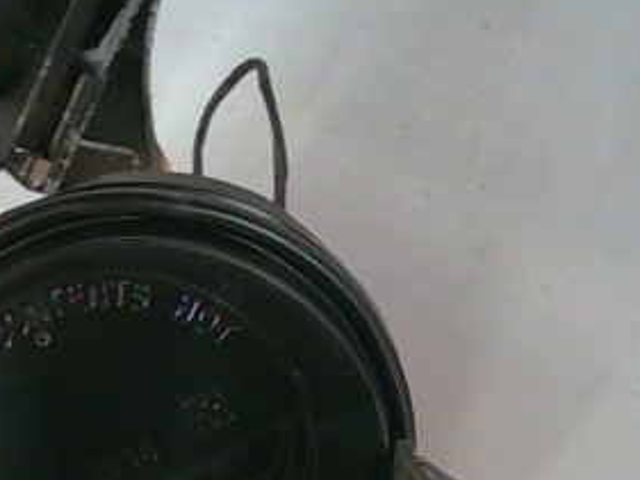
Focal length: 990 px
From the look of it, the spot at (121, 73) is 383 mm from the camera.
Looking at the spot at (39, 208) and the spot at (285, 101), the camera sits closer to the spot at (39, 208).
Measured from the camera, the spot at (297, 376) is 145 mm away.
